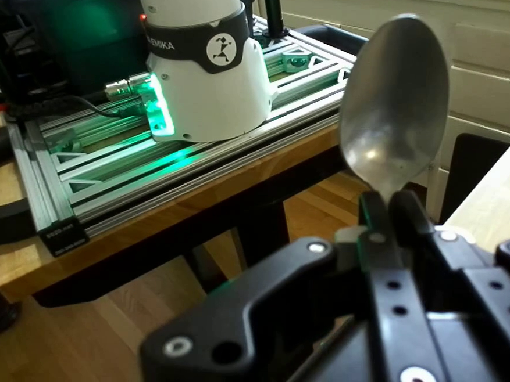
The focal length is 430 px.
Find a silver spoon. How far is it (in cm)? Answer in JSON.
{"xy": [396, 95], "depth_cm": 16.8}
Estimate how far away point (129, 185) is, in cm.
48.4
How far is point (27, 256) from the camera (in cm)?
46.1
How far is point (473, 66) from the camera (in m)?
1.201
